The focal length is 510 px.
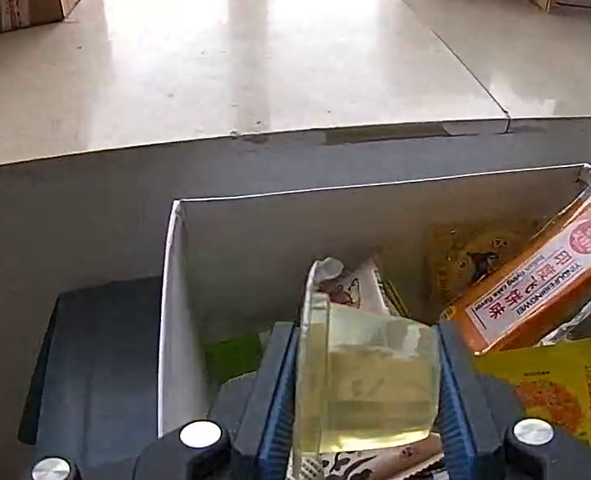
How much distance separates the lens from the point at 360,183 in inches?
14.51

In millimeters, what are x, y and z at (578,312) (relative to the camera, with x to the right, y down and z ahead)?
(167, 46, 268)

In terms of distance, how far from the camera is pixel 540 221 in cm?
33.4

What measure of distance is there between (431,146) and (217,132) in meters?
0.15

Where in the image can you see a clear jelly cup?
(369, 378)

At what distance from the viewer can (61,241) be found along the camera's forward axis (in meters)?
0.37

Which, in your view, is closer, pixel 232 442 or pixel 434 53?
pixel 232 442

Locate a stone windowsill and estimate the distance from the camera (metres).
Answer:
(252,46), 0.452 metres

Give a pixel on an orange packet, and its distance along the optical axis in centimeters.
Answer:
[549,274], 29.0 centimeters

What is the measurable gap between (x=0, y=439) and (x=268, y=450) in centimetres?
69.5

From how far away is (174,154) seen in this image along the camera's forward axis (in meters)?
0.34

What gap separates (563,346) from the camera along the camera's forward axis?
227 mm

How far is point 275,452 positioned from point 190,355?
0.703 ft

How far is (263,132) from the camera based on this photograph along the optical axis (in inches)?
13.37

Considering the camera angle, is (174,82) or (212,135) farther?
(174,82)

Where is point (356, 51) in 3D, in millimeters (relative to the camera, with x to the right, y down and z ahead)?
(53, -170, 436)

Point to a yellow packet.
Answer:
(584, 389)

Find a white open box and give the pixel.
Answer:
(188, 285)

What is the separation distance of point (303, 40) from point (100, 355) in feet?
1.09

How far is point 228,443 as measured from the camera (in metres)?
0.08

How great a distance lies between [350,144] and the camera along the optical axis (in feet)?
1.15

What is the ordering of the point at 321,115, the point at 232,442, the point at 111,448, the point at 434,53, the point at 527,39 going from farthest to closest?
the point at 527,39
the point at 434,53
the point at 321,115
the point at 111,448
the point at 232,442
